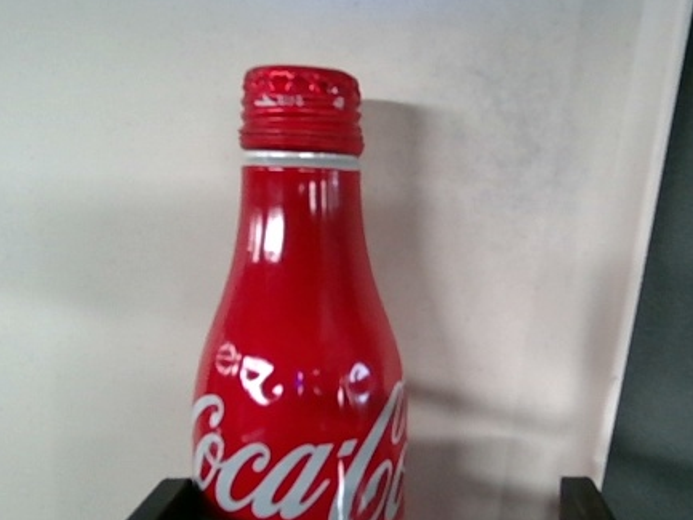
### Find the real distance, not the image one, between the point at (368, 140) and the point at (58, 517). In cm, please.
around 16.8 centimetres

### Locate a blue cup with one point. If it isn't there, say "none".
none

### Where in the image can you see the coke bottle? If it isn't there, say "none".
(304, 405)

